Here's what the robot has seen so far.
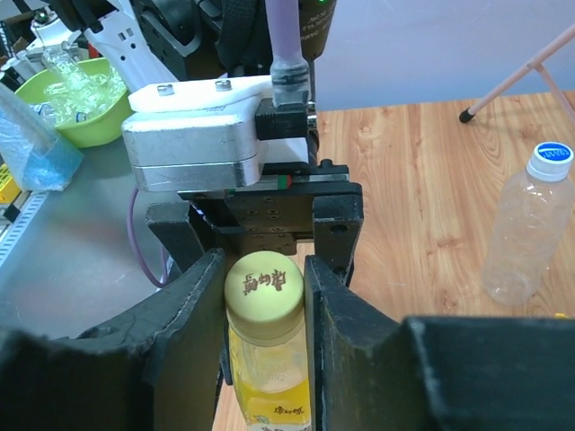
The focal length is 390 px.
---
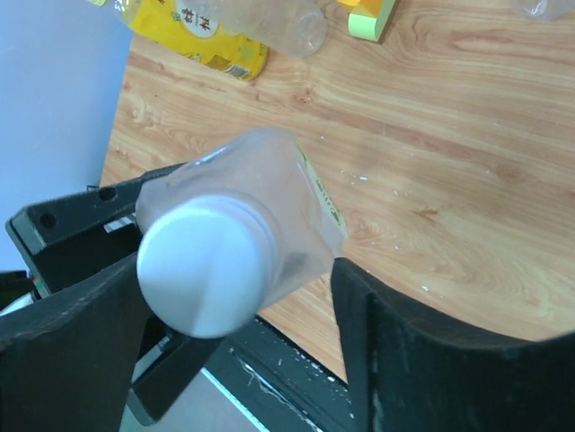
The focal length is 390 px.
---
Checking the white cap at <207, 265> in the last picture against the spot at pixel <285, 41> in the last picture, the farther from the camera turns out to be the spot at pixel <285, 41> in the last picture.
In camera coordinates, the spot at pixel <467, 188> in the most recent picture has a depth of 14.1 in.
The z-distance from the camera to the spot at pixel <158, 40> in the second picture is 15.3 in.
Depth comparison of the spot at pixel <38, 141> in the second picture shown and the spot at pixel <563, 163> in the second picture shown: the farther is the spot at pixel <38, 141> in the second picture shown.
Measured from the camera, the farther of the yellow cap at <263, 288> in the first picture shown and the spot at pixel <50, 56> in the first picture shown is the spot at pixel <50, 56> in the first picture shown.
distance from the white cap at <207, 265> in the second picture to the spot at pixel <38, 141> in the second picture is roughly 27.6 in
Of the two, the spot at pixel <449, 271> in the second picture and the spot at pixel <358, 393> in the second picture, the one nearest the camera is the spot at pixel <358, 393> in the second picture.
